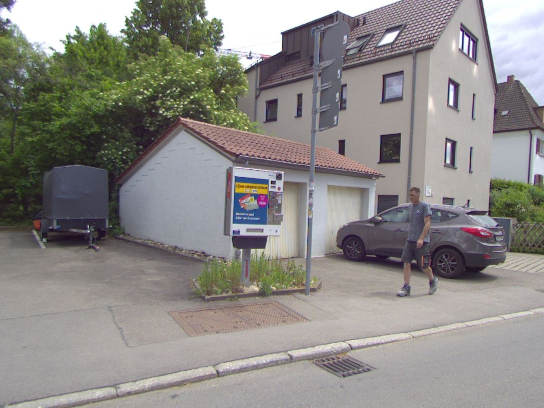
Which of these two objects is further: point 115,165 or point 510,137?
point 510,137

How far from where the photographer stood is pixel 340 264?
10155 mm

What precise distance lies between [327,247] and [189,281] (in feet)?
21.8

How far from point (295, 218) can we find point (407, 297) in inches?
191

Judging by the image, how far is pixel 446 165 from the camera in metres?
20.2

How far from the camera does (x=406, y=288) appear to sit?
25.0 feet

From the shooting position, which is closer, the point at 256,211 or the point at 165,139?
the point at 256,211

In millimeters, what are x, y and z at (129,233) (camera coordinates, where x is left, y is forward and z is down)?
(4514, 12510, 910)

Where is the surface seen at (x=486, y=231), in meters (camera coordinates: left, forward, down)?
(-4.92, 9.37, 0.61)

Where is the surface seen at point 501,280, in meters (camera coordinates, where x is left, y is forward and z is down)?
(-5.28, 9.37, 1.69)

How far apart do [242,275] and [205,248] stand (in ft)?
11.8

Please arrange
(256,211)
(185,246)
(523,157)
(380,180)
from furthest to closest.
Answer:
(523,157)
(380,180)
(185,246)
(256,211)

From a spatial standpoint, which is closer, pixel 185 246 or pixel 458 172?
pixel 185 246

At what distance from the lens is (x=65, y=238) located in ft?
38.0

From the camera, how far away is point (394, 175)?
19.0m

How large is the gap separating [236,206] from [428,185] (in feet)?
48.6

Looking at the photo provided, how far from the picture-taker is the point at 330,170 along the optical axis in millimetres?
12362

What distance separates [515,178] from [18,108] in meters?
35.9

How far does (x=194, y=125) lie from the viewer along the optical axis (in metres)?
10.4

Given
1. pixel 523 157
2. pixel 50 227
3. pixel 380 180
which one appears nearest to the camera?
pixel 50 227

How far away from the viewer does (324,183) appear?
12.1m

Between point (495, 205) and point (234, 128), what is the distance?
2270cm

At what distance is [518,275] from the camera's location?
10.2 m
